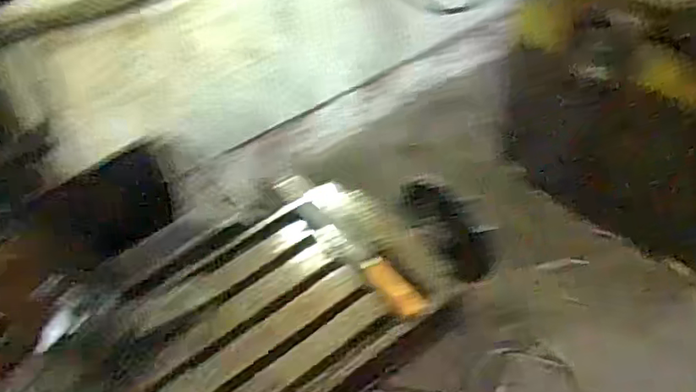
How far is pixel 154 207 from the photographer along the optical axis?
0.717 m

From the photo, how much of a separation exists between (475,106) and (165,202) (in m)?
1.553

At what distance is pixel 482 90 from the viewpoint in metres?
2.083

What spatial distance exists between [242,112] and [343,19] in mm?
442

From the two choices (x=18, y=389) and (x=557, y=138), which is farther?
(x=557, y=138)

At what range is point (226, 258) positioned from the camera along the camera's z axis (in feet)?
2.197

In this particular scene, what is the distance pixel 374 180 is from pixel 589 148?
0.858 metres

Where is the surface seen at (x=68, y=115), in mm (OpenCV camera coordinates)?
(-740, -210, 1573)

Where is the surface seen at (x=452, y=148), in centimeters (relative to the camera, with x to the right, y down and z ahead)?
(36.9, -16.5, 208.6)

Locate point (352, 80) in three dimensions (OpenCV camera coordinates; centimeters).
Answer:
(1.5, -39.0, 201.9)

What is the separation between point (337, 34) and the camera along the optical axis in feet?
6.387

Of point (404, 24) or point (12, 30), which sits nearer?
point (12, 30)

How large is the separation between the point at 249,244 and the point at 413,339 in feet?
0.750

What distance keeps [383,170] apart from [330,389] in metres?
1.512

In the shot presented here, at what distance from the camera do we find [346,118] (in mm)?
1995

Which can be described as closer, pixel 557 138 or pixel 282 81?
pixel 557 138

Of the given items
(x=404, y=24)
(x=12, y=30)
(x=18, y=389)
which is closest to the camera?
(x=18, y=389)

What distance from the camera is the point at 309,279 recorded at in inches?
25.04

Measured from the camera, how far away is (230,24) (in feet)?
5.857

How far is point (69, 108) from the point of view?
61.68 inches

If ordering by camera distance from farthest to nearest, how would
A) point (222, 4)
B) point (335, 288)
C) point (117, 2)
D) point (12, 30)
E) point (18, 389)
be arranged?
point (222, 4) > point (117, 2) > point (12, 30) > point (335, 288) > point (18, 389)

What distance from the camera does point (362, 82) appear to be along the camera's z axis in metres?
2.032

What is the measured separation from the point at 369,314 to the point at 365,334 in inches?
0.84
